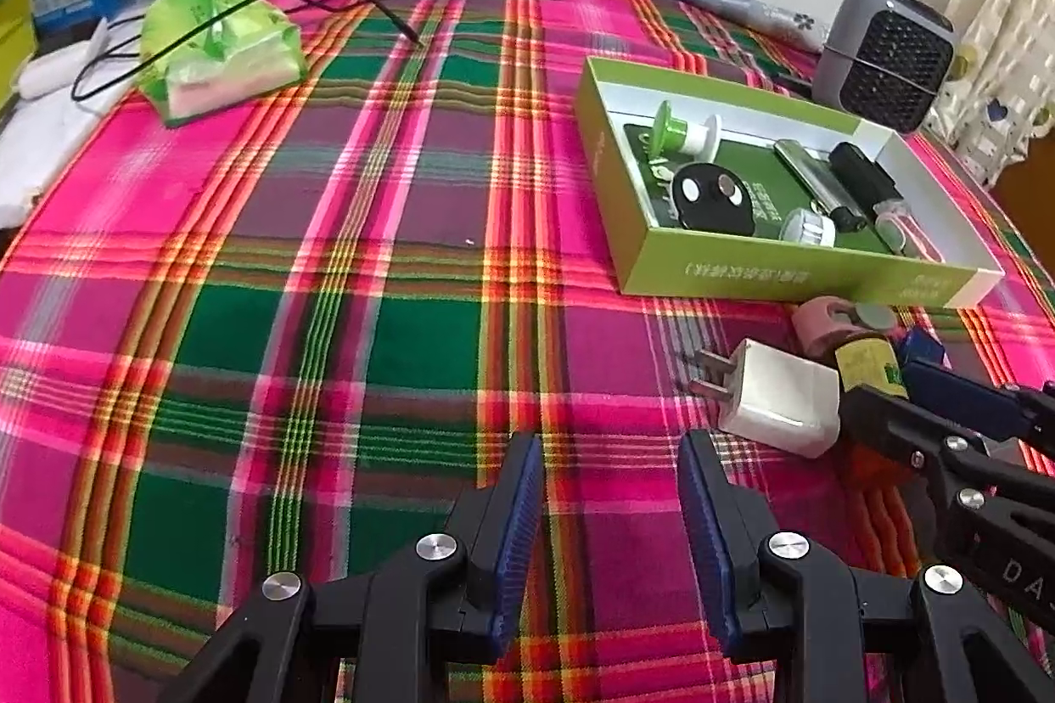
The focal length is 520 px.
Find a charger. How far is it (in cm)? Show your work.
Location: (778, 399)
Opposite edges: (750, 439), (780, 350)
Apparent size = sqrt((780 - 750)**2 + (439 - 350)**2) = 94 px
Physical size ~ 3.3 cm
Distance from the camera = focal length * physical size / apparent size = 520 * 3.3 / 94 = 18.3 cm
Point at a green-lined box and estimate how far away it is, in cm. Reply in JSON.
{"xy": [656, 257], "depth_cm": 18.6}
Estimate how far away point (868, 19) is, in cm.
31.8
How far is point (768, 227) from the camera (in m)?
0.256
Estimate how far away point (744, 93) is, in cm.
29.3
